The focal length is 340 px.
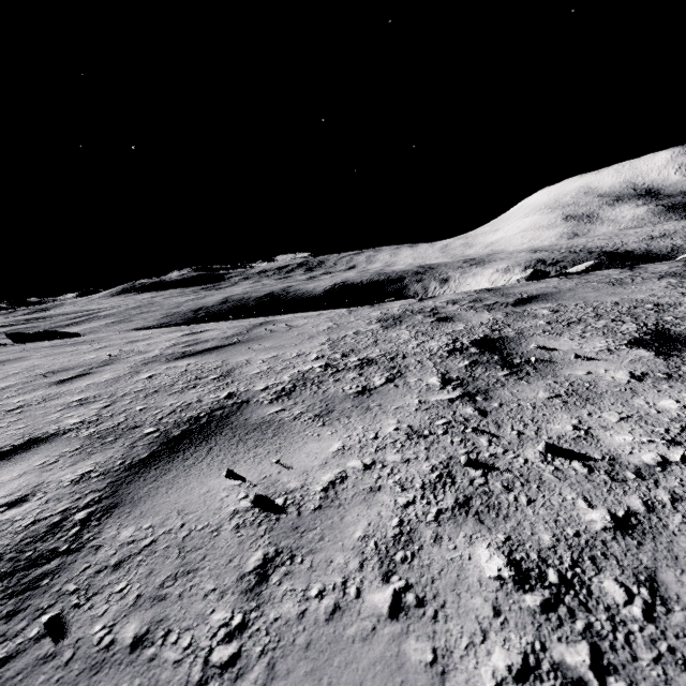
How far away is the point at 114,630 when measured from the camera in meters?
0.80

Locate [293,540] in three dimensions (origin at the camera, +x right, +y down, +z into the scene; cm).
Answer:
(-14, 58, 100)

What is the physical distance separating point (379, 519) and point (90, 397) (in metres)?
2.80

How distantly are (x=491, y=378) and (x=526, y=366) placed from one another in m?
0.31

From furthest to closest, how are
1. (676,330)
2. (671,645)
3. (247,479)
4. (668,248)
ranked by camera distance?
(668,248)
(676,330)
(247,479)
(671,645)

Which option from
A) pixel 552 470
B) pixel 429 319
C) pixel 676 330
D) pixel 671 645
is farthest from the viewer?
pixel 429 319

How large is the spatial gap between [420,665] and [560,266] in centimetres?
8245

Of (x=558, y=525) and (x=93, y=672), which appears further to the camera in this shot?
(x=558, y=525)

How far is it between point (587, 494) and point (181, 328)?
926 cm

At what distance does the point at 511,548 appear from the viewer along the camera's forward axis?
0.87 meters

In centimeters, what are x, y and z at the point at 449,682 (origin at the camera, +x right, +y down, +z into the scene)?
(19, 61, 62)

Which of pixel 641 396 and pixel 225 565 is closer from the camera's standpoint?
pixel 225 565

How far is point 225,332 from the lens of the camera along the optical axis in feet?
17.7

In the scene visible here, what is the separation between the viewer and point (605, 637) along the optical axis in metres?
0.66

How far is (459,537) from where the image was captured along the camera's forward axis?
929mm

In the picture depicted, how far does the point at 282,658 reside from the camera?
2.28ft

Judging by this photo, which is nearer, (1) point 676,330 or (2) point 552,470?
(2) point 552,470

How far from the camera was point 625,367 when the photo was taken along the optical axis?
1919 millimetres

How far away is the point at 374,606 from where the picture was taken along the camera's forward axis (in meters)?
0.77

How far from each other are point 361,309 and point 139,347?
3.50 metres

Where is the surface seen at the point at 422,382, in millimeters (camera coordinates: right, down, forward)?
(492, 241, 2113)

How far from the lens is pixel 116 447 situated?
1.79 meters

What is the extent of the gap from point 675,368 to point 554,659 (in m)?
1.86
